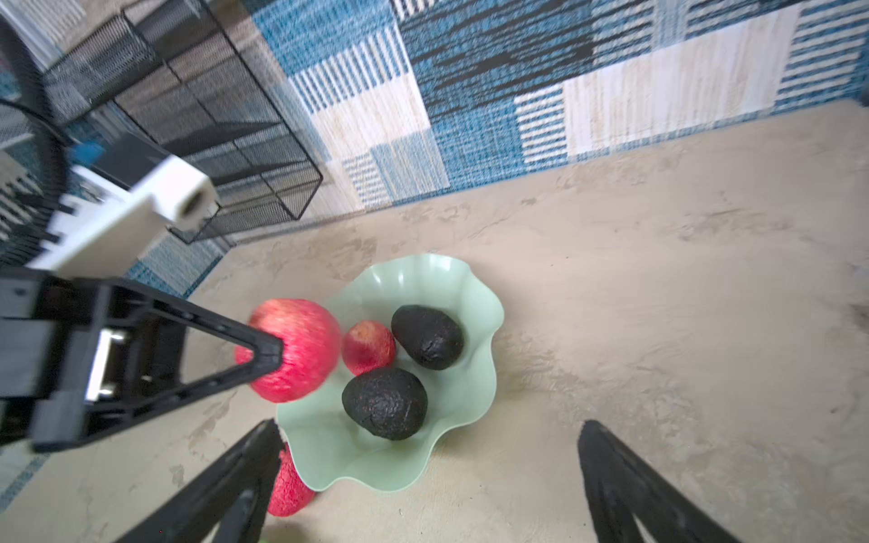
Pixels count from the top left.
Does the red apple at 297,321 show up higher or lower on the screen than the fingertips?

higher

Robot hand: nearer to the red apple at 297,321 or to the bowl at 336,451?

red apple

